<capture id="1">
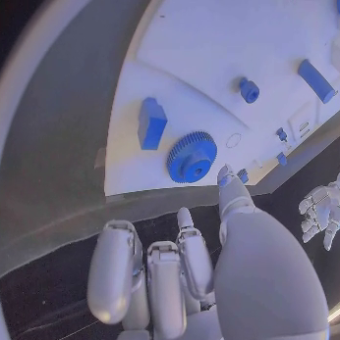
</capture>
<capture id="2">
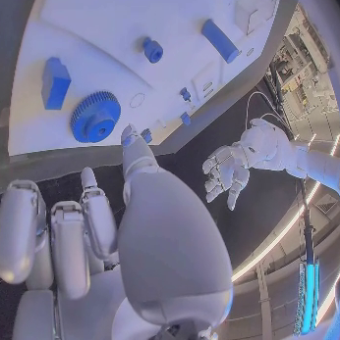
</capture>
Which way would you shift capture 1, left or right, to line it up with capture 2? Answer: left
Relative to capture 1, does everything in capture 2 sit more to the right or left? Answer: left
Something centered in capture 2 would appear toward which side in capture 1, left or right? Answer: right
